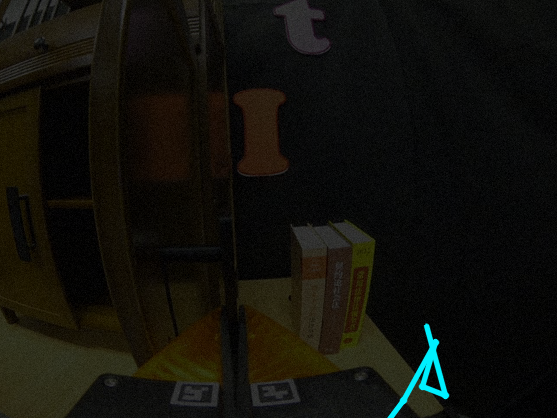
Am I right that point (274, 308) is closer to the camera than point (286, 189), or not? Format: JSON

{"value": true}

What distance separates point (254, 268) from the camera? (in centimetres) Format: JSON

{"value_cm": 101.6}

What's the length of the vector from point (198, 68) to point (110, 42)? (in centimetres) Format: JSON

{"value_cm": 29.4}

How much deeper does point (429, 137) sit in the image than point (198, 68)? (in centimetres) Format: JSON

{"value_cm": 55.6}

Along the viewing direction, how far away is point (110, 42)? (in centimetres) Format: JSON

{"value_cm": 8.4}

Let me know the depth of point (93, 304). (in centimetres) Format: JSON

{"value_cm": 51.3}

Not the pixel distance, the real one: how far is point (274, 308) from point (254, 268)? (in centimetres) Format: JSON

{"value_cm": 26.6}

